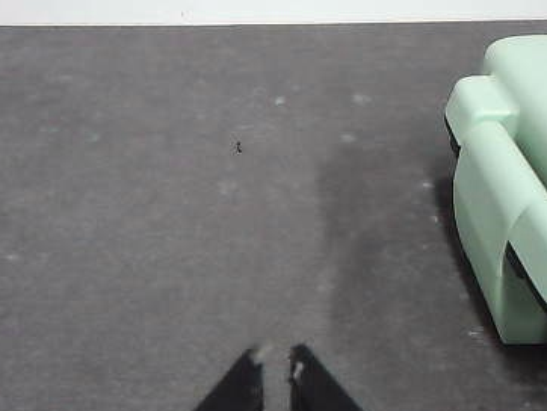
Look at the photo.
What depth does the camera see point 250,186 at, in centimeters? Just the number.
42.0
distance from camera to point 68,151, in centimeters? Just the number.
46.3
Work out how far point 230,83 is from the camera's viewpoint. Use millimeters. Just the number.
563
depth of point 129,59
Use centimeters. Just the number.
61.9
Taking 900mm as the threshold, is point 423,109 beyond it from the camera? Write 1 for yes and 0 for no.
0
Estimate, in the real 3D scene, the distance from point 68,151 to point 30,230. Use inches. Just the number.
3.8
